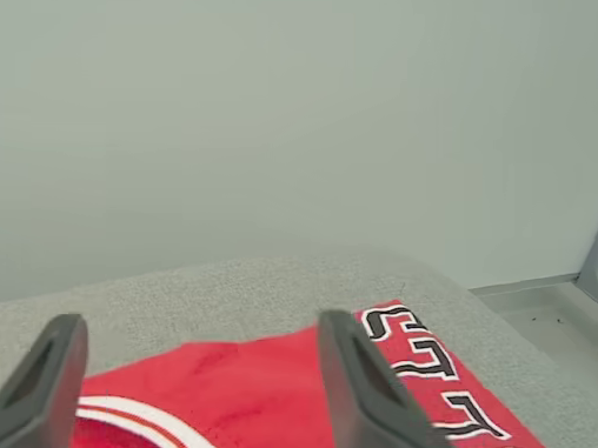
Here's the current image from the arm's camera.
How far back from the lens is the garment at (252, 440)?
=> around 22 cm
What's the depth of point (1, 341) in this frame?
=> around 34 cm
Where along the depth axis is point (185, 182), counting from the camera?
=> around 68 cm
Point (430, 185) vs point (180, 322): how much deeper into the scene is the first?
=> around 41 cm
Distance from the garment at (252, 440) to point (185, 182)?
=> around 49 cm
